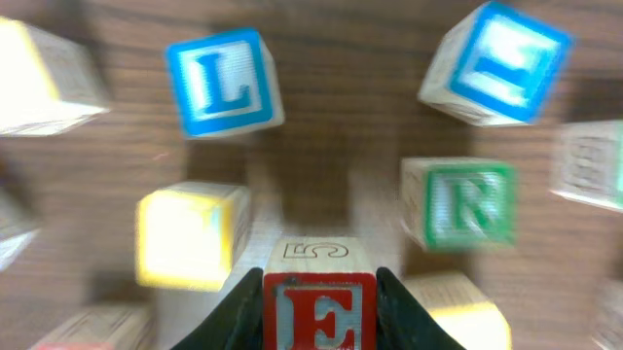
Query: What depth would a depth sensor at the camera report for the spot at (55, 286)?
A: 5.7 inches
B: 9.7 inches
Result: A: 5.7 inches
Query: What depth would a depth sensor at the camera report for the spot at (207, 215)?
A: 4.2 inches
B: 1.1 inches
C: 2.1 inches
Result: A: 4.2 inches
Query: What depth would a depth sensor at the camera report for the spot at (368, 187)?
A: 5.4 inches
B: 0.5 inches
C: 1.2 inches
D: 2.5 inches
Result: A: 5.4 inches
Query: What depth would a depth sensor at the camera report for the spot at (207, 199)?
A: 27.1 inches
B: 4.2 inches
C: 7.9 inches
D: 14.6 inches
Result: B: 4.2 inches
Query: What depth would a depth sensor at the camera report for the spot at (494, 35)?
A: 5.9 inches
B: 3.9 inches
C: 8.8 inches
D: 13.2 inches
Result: B: 3.9 inches
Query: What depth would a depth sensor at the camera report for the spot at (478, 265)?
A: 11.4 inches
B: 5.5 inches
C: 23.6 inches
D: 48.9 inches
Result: B: 5.5 inches
